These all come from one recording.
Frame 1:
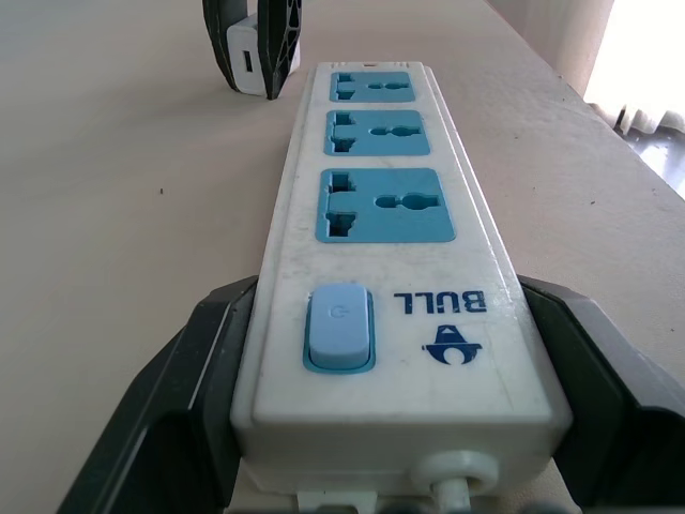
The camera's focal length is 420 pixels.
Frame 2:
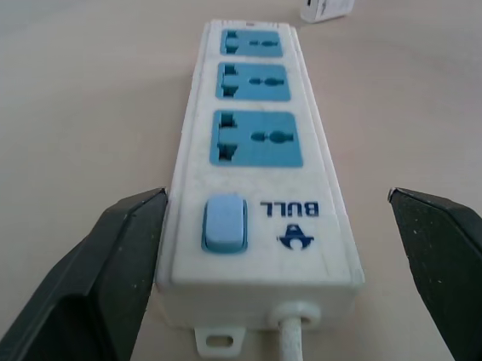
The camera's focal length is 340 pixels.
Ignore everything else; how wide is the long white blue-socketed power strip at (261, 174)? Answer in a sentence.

The width of the long white blue-socketed power strip at (261, 174) is 5.7 centimetres.

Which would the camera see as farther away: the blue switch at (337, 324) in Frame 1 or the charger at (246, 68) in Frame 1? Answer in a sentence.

Given the blue switch at (337, 324) in Frame 1 and the charger at (246, 68) in Frame 1, the farther one from the lens is the charger.

